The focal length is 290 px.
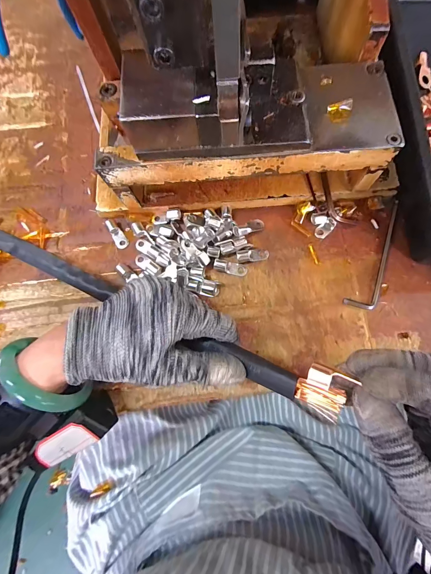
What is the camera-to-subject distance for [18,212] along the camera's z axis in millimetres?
314

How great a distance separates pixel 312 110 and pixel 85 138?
0.251 meters

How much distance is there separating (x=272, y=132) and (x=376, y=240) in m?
0.155

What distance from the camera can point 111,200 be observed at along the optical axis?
11.41 inches

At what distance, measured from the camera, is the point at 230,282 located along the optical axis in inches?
11.12

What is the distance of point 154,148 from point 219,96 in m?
0.059

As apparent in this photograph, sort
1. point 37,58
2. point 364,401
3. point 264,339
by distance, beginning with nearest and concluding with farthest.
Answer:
point 364,401 → point 264,339 → point 37,58

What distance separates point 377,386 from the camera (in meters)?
0.151

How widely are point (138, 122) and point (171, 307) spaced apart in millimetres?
124

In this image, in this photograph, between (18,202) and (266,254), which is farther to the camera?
(18,202)

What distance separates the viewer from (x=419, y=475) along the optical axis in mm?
147

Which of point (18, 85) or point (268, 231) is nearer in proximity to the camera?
point (268, 231)

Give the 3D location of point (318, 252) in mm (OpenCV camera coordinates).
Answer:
(103, -35, 279)

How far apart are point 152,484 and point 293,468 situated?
6.45 inches

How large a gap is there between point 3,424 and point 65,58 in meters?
0.402

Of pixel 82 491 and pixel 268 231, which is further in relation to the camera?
pixel 82 491

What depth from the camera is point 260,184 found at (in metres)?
0.282

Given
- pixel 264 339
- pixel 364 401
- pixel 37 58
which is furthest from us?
pixel 37 58

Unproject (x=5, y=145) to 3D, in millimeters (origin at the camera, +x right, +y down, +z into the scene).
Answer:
(-239, -163, 330)

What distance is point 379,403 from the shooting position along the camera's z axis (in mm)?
158

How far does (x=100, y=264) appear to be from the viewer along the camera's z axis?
0.977 ft

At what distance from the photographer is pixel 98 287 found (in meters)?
0.267

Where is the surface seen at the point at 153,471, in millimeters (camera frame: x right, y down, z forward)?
(-71, 215, 359)
